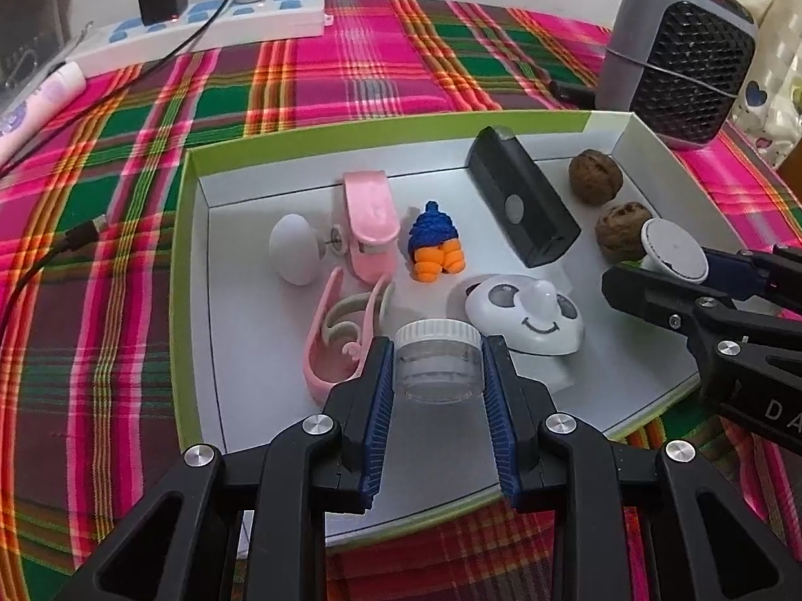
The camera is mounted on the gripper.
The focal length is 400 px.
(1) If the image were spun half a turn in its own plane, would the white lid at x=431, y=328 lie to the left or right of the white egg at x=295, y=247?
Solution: left
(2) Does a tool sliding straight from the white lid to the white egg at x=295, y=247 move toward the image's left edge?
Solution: yes
